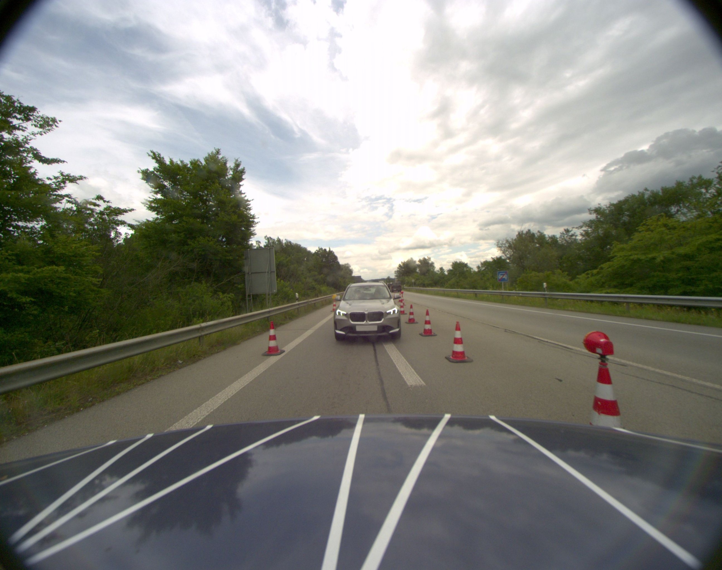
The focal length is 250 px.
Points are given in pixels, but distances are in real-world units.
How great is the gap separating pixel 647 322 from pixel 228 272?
60.1ft

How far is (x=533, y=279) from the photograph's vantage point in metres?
20.7

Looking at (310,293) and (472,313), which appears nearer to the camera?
(472,313)

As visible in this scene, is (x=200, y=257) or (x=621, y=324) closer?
(x=621, y=324)

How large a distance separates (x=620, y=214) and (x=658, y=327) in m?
72.8

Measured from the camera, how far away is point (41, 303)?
495 centimetres

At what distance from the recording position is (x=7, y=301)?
5.05 m

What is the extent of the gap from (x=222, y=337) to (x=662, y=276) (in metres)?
18.3

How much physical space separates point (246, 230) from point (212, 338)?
27.5 ft

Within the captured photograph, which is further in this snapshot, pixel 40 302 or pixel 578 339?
pixel 578 339

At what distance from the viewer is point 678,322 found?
7929 mm

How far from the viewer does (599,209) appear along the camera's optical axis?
207 feet

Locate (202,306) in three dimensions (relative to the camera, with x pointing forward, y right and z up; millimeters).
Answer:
(9521, -6000, -694)

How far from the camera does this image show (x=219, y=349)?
705 cm

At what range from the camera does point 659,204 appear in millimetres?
49740

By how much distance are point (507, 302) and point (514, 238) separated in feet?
105

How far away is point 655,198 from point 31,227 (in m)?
79.7

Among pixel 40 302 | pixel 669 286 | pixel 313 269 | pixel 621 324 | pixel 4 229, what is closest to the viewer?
pixel 40 302

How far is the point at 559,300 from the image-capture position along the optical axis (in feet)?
42.1

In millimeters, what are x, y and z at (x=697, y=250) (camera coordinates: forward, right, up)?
(11261, 14884, 1670)

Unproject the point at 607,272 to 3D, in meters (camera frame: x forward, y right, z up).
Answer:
(14.72, 14.23, 0.89)

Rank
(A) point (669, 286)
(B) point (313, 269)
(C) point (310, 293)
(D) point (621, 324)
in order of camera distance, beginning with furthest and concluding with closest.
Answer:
(B) point (313, 269) → (C) point (310, 293) → (A) point (669, 286) → (D) point (621, 324)

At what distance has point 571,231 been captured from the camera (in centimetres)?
6067
